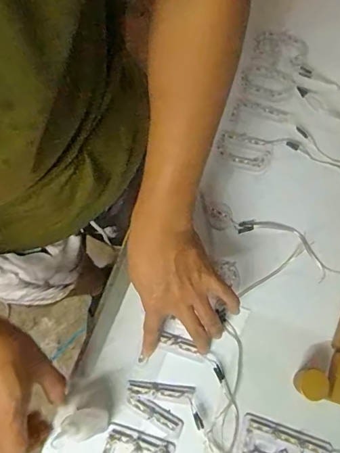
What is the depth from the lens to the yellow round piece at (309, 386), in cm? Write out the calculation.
Edge pixels: (293, 384), (329, 384)
True size across the view ≈ 4.3 cm
Apparent size = 329 - 293 = 36 px
Focal length ≈ 420 px
Depth = focal length · true size / apparent size = 420 · 4.3 / 36 = 50.2 cm
